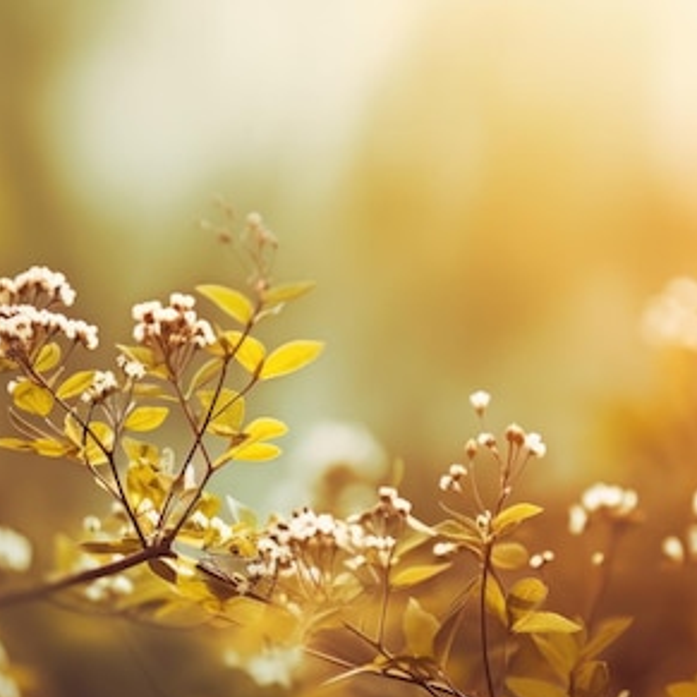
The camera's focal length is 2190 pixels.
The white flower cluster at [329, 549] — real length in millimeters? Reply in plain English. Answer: The object referred to as the white flower cluster at [329, 549] is roughly 45 mm long.
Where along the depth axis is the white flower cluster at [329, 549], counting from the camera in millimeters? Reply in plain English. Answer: The camera's distance to the white flower cluster at [329, 549] comes out to 578 mm.
